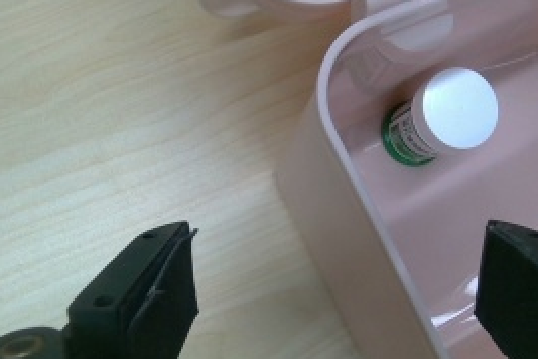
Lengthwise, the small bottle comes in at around 61 millimeters.
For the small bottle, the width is 34 millimeters.
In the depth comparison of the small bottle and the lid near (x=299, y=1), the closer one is the lid.
